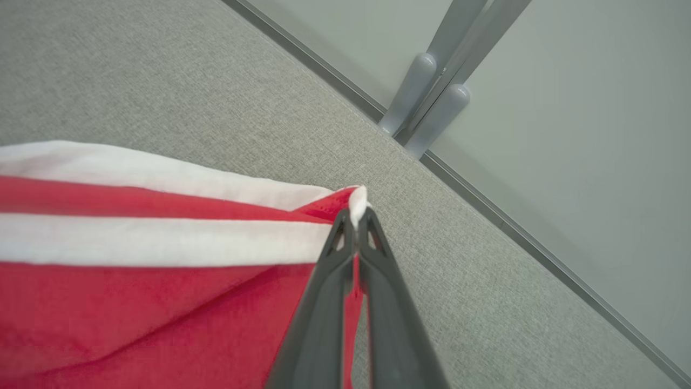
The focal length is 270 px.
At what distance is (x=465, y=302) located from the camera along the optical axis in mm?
169

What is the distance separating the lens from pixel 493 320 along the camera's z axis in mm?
169

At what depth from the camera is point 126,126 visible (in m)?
0.16

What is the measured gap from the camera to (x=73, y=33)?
0.18 metres

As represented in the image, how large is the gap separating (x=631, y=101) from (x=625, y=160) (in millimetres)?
74

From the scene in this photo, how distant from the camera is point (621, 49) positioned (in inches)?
9.32

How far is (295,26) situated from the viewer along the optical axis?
463 millimetres

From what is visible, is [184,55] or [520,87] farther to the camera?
[520,87]

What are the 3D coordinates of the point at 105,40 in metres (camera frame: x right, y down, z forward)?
(-0.174, -0.111, 0.183)

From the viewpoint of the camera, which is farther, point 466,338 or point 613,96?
point 613,96

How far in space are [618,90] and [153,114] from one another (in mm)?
419

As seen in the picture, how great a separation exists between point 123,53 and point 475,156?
0.43 metres

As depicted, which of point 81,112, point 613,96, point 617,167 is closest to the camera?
point 81,112

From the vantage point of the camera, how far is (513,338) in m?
0.17

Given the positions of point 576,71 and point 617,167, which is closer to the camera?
point 576,71

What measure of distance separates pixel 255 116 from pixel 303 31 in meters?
0.36

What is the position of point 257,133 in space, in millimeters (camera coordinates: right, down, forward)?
(-61, -42, 183)

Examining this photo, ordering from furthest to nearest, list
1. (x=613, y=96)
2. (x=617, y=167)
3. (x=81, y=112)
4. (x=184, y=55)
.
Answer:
(x=617, y=167), (x=613, y=96), (x=184, y=55), (x=81, y=112)

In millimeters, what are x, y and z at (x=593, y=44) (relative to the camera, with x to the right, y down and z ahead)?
(242, -145, 245)

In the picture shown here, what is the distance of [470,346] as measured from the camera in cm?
16.1

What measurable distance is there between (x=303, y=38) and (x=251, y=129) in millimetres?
367

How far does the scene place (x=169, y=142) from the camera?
16.5cm

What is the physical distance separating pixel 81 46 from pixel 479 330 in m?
0.33
